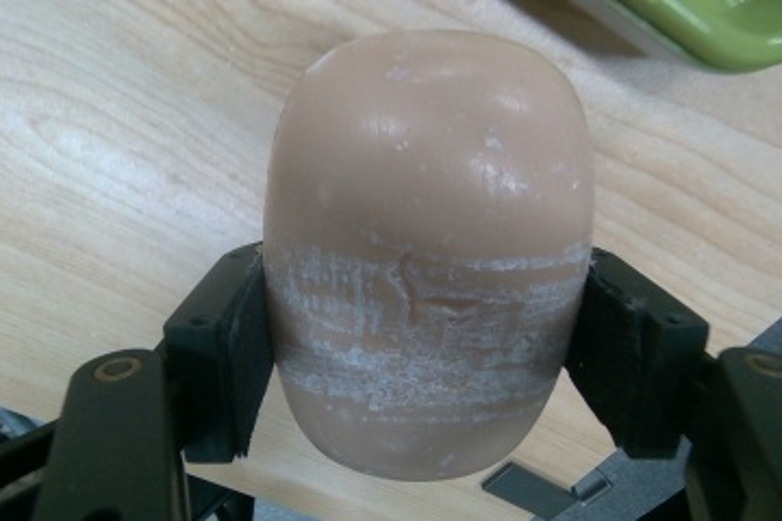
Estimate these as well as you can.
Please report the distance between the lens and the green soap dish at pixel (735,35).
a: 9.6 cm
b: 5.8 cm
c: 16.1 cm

a

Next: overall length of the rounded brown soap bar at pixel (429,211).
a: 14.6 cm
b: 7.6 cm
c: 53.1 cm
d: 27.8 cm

b

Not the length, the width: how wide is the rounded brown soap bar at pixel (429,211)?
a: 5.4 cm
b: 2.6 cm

a

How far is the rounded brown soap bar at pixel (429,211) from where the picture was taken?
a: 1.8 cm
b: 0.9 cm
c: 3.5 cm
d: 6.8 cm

d

